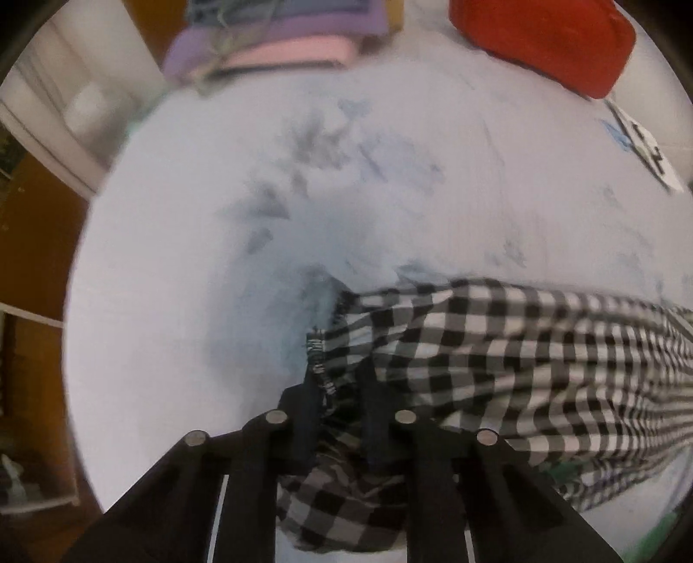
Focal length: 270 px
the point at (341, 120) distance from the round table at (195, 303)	17.6 centimetres
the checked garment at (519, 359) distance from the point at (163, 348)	22.1 centimetres
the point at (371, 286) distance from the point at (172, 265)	13.9 centimetres
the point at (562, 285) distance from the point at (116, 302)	33.8 centimetres
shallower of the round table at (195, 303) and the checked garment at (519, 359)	The checked garment
